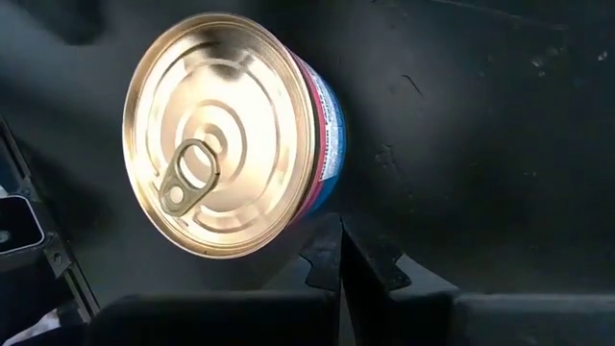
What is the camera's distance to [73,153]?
220 mm

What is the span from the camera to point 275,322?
0.116 feet

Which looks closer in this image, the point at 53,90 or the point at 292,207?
the point at 292,207

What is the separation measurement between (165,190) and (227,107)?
0.127 feet

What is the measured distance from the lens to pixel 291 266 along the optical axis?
68 millimetres

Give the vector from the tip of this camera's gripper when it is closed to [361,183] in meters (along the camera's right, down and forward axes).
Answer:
(0.010, -0.014, 0.026)

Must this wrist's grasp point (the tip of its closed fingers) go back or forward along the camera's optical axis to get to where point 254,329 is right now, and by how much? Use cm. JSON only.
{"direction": "back", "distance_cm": 7.3}

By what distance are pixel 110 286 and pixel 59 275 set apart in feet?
0.181

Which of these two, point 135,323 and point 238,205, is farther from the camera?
point 238,205

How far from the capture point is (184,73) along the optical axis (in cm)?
11.0

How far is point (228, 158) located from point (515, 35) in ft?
0.357

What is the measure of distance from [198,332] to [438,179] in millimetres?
108

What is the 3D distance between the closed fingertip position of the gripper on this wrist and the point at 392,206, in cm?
3.1

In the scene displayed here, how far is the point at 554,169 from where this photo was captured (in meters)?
0.107

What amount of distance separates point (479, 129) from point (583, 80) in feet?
0.111

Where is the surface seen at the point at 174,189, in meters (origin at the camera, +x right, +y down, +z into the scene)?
(-0.050, 0.006, 0.113)

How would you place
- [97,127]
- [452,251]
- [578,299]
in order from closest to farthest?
[578,299]
[452,251]
[97,127]

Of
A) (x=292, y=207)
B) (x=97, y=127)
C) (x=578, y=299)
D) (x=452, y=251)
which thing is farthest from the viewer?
(x=97, y=127)

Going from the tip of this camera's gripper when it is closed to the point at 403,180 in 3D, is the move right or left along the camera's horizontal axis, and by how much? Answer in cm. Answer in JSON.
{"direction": "right", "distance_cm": 2.6}

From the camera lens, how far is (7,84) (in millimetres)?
249

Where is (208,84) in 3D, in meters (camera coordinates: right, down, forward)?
(-0.036, -0.031, 0.107)

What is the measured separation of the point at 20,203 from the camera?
222 mm

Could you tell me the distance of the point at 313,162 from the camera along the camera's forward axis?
0.320 ft

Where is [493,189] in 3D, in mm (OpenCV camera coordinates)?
(66, 6, 115)

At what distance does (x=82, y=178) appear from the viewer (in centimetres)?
21.8

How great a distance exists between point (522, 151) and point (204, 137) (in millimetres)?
113
